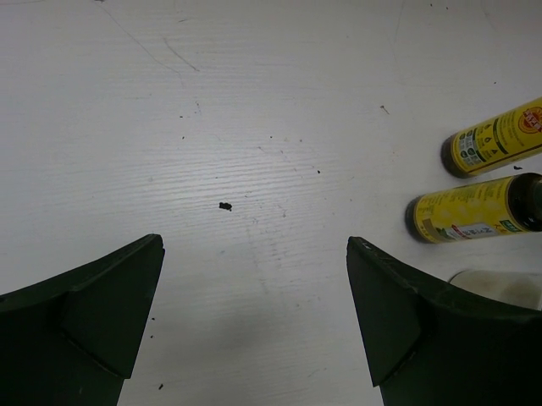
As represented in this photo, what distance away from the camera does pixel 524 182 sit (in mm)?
197

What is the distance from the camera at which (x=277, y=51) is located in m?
0.30

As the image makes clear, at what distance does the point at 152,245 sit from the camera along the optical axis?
139 mm

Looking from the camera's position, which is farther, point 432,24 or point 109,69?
point 432,24

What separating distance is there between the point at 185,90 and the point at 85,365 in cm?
23.5

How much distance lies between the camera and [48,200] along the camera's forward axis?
9.62 inches

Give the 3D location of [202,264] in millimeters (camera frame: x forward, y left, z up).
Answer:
(258, 48, -45)

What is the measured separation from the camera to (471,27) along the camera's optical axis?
34.4 centimetres

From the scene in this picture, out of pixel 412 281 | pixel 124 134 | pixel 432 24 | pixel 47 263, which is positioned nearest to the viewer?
pixel 412 281

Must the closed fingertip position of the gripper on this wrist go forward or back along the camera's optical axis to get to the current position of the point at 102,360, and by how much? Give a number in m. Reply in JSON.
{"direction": "back", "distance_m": 0.053}

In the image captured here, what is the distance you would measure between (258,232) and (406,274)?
17.9 cm

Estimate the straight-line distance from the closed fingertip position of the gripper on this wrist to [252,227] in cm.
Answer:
12.1

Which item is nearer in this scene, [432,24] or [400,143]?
[400,143]

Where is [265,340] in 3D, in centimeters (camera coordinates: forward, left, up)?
(25.9, -0.1, -10.5)

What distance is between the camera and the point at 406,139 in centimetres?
30.9

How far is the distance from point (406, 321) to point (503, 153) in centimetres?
23.5

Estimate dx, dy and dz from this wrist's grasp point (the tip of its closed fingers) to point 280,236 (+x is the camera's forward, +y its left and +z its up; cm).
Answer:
(12.4, -1.9, -0.8)

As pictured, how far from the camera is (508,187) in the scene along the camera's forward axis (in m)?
0.20

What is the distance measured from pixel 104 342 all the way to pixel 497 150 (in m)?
0.29

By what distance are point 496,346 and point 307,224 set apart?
0.23m

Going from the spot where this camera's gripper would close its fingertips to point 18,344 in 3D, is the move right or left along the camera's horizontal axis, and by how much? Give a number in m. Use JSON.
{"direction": "left", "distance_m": 0.043}

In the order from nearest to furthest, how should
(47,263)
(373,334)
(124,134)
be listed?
(373,334) → (47,263) → (124,134)

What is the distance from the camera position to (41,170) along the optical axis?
0.808 feet

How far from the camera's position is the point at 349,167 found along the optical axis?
0.964 feet

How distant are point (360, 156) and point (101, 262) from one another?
9.60 inches

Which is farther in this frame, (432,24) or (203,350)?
(432,24)

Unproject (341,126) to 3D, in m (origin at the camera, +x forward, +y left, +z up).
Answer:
(0.299, -0.069, 0.072)
